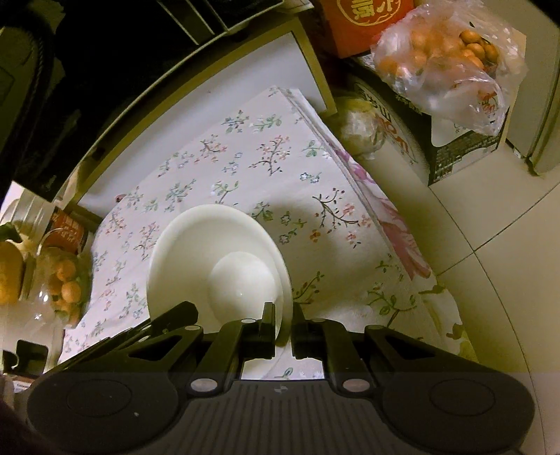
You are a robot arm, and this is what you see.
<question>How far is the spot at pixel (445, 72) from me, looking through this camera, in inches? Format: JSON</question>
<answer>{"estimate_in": 9.9}</answer>
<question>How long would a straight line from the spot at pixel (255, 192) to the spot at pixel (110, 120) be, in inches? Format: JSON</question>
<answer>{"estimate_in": 8.3}</answer>
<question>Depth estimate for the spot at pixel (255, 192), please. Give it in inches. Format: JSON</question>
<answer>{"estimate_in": 10.0}</answer>
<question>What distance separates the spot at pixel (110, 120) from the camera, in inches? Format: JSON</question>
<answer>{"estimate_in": 9.4}</answer>
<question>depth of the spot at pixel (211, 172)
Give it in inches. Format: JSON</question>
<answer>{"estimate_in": 11.7}</answer>
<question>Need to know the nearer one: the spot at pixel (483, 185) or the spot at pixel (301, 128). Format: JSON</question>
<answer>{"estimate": "spot at pixel (301, 128)"}</answer>
